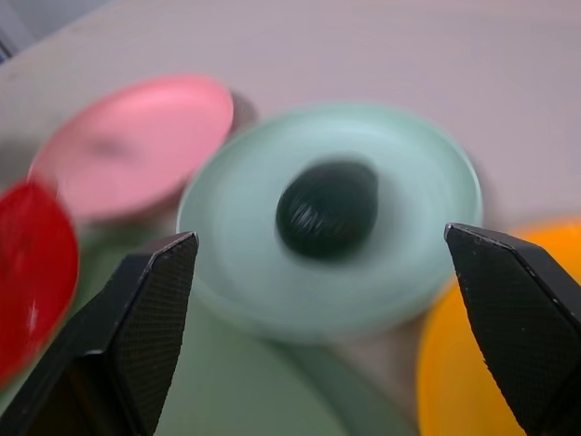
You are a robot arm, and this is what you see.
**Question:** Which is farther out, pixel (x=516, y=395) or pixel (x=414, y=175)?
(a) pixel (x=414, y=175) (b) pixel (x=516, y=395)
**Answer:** a

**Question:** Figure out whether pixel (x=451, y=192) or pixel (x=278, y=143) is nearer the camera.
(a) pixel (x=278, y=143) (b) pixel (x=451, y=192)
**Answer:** b

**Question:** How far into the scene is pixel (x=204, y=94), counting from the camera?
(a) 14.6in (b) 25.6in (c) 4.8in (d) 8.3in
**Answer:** a

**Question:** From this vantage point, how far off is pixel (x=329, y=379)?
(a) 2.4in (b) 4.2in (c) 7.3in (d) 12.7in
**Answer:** c

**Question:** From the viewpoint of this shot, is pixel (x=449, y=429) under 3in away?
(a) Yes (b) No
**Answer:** b

